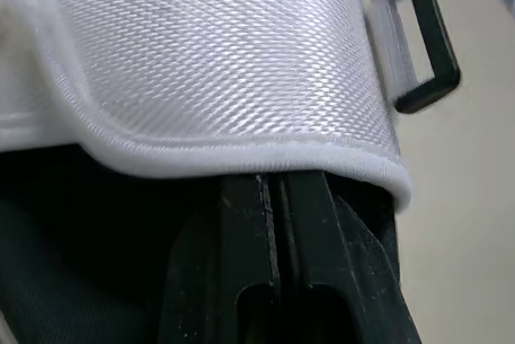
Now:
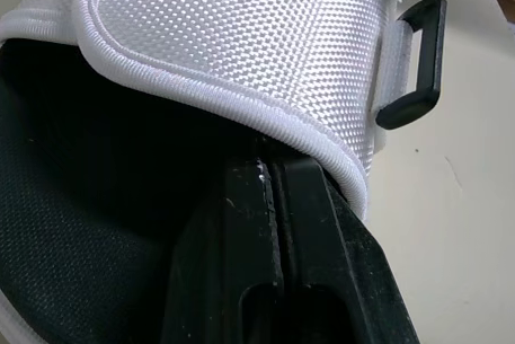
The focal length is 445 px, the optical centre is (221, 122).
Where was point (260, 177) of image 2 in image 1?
on the gripper
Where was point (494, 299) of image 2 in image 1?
[514, 232]
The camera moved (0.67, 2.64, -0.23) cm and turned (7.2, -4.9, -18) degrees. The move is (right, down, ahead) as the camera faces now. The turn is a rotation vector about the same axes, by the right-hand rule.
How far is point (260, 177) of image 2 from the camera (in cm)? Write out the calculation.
In image 1: it moves with the camera, so can't triangulate
Estimated depth ~ 7.2 cm
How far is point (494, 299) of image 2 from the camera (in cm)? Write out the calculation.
In image 1: (514, 232)
Lens distortion: small
With the camera's turn undone = (514, 232) rotated by (-7.2, 4.9, 18) degrees = (525, 405)
Disparity in y = 405 - 299 = 106 px
Pixels from centre = 405 - 122 = 283 px
Depth = (focal length * move down - pixels from centre * move ahead) / disparity = (445 * 2.64 - 283 * (-0.23)) / 106 = (1174.8 - (-65.09)) / 106 = 1239.89 / 106 = 11.7 cm
